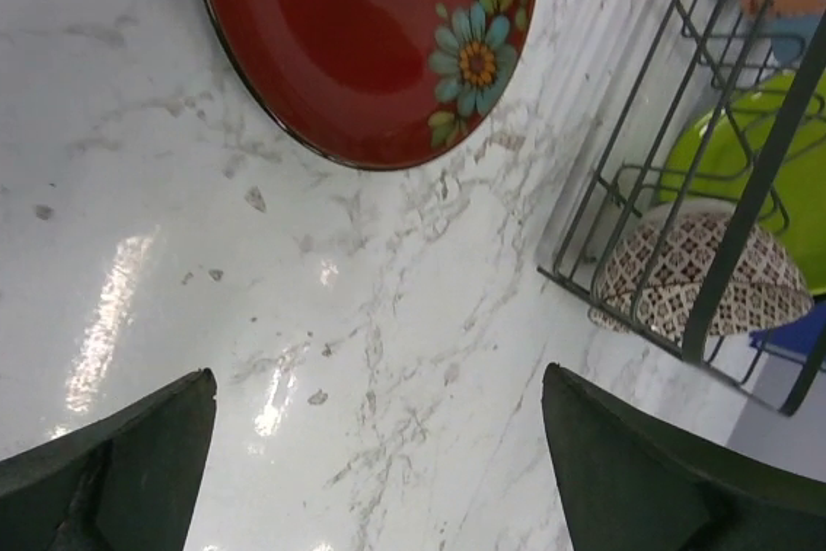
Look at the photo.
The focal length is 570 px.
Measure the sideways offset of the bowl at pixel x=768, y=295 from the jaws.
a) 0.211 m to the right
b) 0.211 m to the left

a) 0.211 m to the right

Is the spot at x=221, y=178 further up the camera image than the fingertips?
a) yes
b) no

a) yes

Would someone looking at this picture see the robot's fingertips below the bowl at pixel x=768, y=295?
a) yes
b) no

a) yes

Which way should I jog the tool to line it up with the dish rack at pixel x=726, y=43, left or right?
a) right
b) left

a) right

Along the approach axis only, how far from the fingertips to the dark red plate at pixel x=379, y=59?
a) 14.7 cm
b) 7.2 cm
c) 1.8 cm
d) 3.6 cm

a) 14.7 cm

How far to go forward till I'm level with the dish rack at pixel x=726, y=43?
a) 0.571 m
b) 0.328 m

b) 0.328 m

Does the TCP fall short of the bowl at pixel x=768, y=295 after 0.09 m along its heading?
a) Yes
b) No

a) Yes

